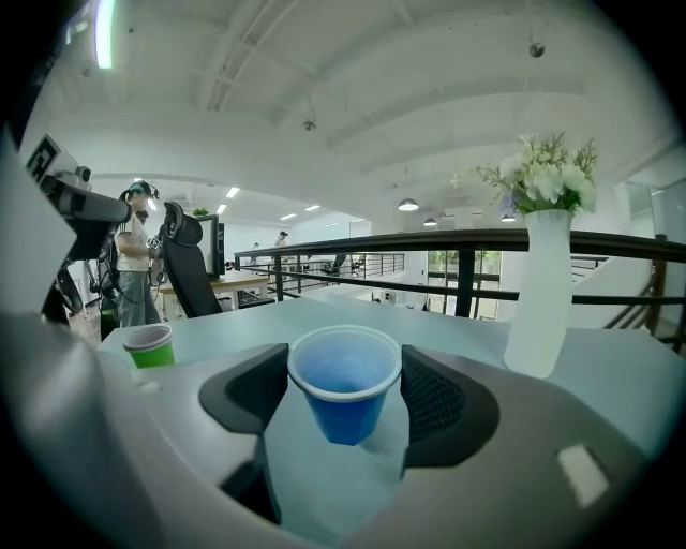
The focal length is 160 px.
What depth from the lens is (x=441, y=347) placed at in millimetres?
273

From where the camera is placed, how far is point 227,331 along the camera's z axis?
345 mm

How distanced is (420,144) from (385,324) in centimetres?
446.8

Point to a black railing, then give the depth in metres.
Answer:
[462, 280], 0.550 metres

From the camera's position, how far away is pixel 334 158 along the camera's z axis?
143.90 inches

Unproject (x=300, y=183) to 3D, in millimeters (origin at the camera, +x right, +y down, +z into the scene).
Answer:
(-928, -1836, 3197)

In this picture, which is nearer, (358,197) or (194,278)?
(194,278)

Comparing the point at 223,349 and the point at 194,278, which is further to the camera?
the point at 194,278

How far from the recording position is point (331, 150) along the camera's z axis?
3523mm

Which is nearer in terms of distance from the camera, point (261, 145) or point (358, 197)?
point (261, 145)

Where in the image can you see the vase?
[541,288]

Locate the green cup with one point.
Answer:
(148,346)

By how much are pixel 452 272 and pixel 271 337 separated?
27.000ft

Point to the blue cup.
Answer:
[345, 384]

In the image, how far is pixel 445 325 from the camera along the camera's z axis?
37.0cm

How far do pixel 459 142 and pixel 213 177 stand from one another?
4989 millimetres

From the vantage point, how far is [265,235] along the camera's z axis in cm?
550.1

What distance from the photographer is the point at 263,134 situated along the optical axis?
2.319 m

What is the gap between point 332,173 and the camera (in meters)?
3.748

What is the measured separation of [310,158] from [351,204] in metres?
1.720

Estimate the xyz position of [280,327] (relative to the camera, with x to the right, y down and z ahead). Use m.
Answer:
(-0.165, 0.151, 0.393)
